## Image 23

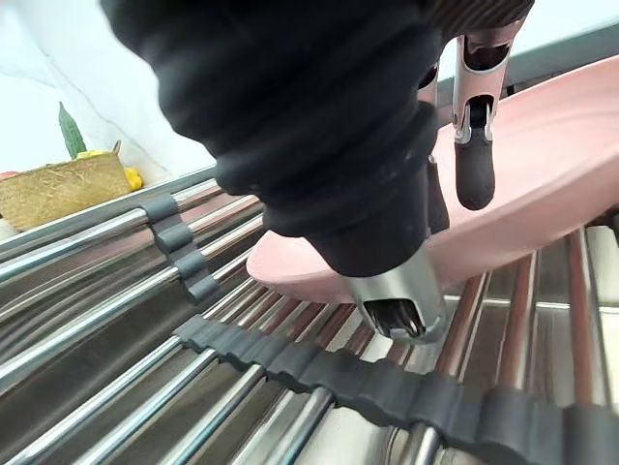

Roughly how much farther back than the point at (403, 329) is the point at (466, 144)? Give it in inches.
The gap is 2.0 inches.
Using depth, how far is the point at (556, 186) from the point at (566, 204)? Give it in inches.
Just about 0.4 inches.
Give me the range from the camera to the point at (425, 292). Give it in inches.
It's about 3.3 inches away.
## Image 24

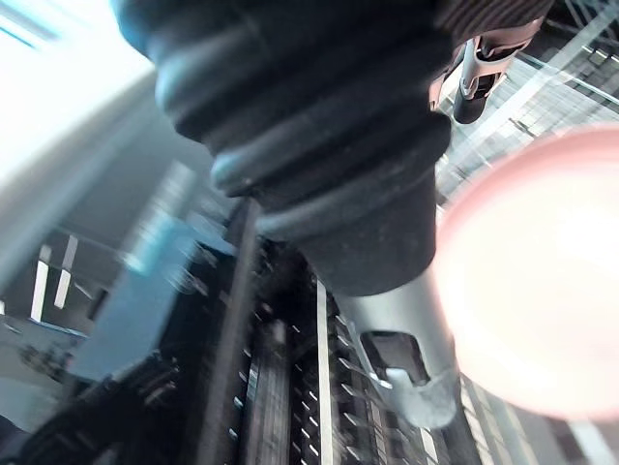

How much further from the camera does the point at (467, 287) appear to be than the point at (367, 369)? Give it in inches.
By about 5.9 inches.
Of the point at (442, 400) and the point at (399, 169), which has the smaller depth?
the point at (399, 169)
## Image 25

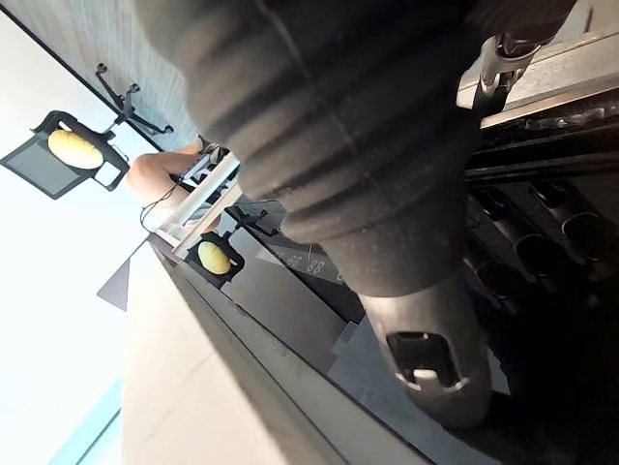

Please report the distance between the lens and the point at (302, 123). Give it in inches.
Looks like 2.2 inches.
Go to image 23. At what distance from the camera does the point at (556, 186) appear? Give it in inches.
3.3 inches or so.
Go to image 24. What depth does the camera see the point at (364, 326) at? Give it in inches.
2.9 inches from the camera.
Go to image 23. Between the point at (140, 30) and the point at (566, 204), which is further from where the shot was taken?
The farther one is the point at (566, 204).
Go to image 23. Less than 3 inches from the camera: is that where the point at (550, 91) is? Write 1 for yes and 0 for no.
0
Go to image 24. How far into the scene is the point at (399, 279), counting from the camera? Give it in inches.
It's about 2.5 inches away.
